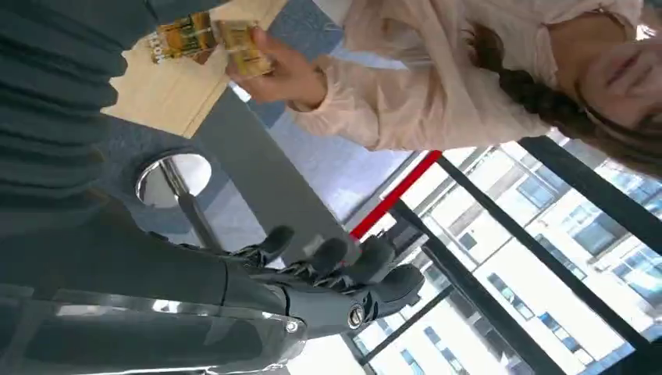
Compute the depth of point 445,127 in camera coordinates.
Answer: 61 centimeters
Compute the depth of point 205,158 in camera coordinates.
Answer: 156 centimeters
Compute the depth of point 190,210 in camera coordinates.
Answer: 143 centimeters
